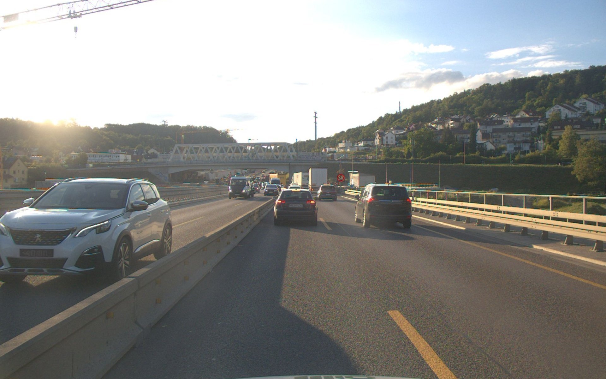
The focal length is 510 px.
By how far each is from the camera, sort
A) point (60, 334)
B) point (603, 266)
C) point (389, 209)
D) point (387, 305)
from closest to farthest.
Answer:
point (60, 334), point (387, 305), point (603, 266), point (389, 209)

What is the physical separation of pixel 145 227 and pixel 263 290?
8.76ft

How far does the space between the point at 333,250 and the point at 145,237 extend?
4.77 metres

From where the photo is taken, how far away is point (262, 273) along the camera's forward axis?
9029 millimetres

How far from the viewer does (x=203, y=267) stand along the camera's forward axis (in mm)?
8463

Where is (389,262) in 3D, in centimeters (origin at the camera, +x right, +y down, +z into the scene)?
(168, 150, 1053)

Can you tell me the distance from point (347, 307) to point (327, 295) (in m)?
0.83

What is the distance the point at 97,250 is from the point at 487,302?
589cm

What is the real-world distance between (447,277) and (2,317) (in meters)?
6.59

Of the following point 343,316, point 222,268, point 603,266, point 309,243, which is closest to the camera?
point 343,316

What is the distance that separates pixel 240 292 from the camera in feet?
24.1

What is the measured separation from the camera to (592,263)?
1067 centimetres

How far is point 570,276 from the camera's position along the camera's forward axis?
29.4 feet

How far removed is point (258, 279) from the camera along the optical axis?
839 centimetres

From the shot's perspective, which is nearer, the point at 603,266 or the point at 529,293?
the point at 529,293

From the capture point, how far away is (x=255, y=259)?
10.7 metres

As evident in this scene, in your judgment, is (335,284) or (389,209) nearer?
(335,284)

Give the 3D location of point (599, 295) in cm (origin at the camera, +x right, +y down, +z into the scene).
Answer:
(424, 151, 742)

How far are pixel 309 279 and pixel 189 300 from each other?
2.28 meters

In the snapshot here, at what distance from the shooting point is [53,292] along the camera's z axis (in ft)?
24.0

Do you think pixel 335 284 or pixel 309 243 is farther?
pixel 309 243

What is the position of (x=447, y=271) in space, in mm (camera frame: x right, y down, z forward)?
(2576, 1501, 9443)

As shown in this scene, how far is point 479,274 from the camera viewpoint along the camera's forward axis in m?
9.17
